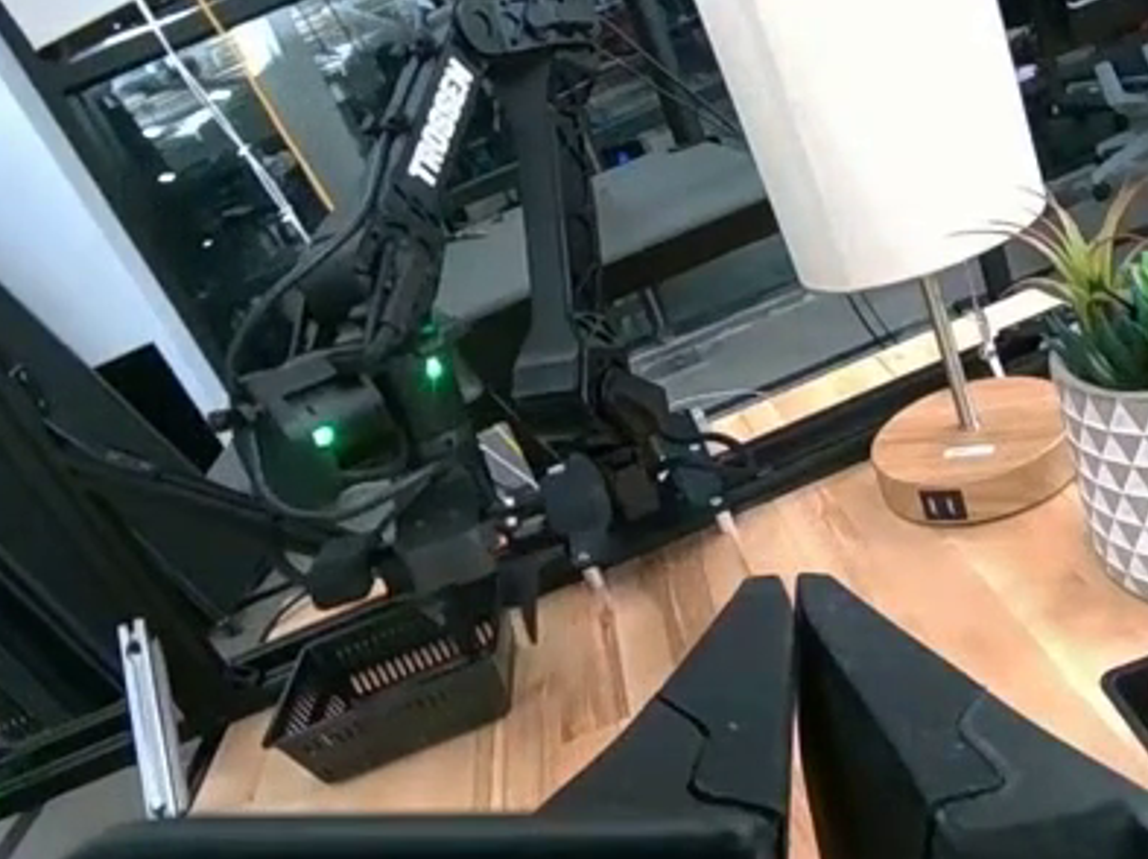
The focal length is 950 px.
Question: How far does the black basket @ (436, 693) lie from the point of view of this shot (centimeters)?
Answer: 59cm

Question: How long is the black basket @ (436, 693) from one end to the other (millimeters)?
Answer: 165mm

